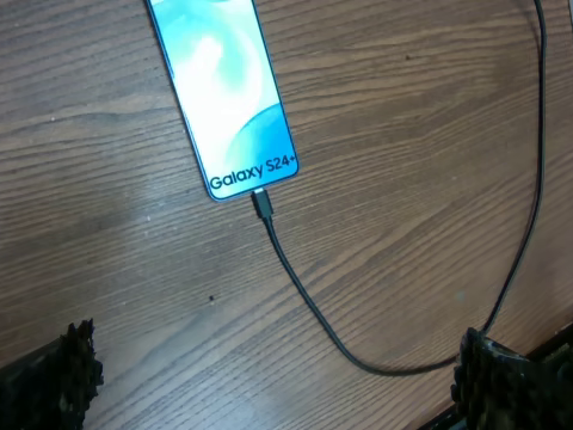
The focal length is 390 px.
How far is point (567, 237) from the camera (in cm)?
45.2
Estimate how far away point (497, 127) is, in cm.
39.6
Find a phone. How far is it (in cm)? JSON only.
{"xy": [208, 29], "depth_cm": 27.3}
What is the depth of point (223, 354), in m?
0.304
